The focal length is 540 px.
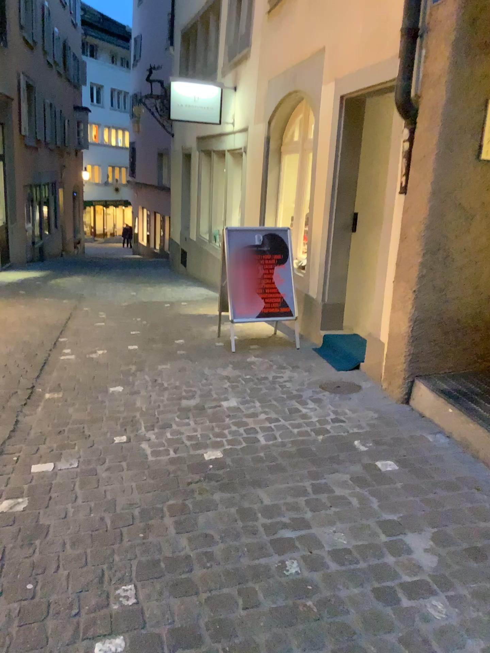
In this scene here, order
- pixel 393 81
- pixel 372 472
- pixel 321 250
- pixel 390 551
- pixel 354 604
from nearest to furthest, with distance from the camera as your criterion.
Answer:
pixel 354 604 < pixel 390 551 < pixel 372 472 < pixel 393 81 < pixel 321 250

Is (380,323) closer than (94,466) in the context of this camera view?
No

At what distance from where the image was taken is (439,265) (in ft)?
11.0

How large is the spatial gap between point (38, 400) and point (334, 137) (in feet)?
10.3

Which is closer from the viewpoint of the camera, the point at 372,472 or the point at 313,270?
the point at 372,472

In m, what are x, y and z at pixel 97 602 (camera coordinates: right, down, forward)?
(-0.48, 0.93, 1.78)

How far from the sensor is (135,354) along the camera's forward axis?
15.0 ft

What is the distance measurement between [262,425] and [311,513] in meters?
0.90

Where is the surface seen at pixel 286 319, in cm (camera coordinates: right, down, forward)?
(38, 0, 496)

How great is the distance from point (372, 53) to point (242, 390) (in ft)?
8.42

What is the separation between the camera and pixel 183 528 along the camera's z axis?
218 cm

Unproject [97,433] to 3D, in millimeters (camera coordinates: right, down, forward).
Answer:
(-822, 639, 3027)

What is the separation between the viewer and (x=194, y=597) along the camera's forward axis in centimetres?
181

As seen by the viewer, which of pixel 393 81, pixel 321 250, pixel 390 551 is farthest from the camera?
pixel 321 250

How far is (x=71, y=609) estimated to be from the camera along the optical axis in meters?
1.74

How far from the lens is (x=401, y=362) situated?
342 cm

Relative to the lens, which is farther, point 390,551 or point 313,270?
point 313,270

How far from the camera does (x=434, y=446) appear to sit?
2.91 m

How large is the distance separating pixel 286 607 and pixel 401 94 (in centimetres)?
285

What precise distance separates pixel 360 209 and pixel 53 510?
3740mm

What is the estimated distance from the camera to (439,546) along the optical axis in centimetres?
209

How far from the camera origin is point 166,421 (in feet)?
10.5

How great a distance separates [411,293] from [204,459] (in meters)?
1.59
